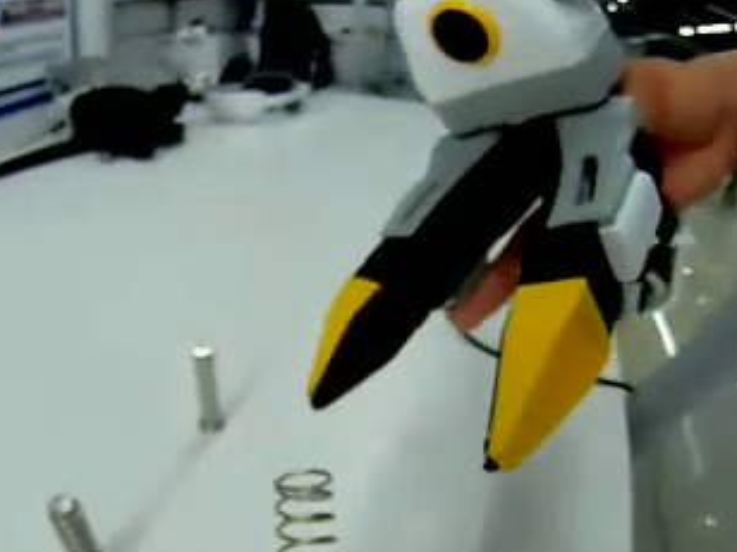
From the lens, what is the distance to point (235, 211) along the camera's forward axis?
23.90 inches

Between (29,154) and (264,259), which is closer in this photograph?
(264,259)

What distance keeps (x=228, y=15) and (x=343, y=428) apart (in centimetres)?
344.4

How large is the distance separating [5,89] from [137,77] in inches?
49.60

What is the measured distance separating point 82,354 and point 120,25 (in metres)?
2.83

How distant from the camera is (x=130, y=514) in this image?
0.22 metres

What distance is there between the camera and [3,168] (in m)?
0.75

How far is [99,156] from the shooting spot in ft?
2.73

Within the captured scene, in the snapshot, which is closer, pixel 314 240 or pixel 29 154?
pixel 314 240

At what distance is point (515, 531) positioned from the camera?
245mm

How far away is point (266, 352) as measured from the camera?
0.36 metres

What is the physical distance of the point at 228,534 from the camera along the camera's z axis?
224mm

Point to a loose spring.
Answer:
[305, 550]

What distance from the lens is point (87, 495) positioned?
229 mm

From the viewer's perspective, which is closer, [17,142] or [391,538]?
[391,538]

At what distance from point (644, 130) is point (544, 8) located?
65mm

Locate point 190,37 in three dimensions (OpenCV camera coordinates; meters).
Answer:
(-0.843, -1.255, 2.270)

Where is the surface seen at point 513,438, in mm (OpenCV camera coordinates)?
(36, 38, 116)
